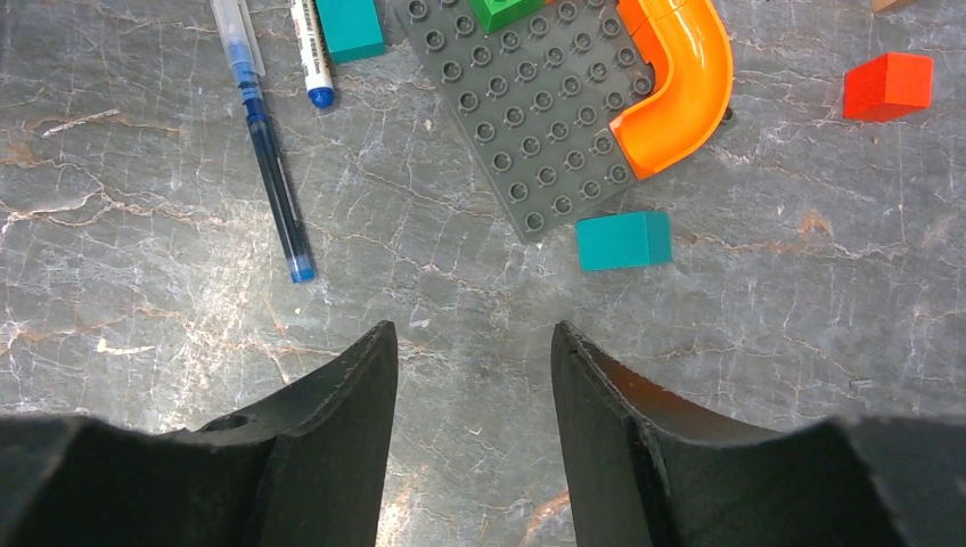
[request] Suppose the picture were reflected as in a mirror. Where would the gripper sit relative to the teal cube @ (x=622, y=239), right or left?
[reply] right
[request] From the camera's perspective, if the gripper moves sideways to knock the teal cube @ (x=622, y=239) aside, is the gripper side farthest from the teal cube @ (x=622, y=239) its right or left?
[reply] left
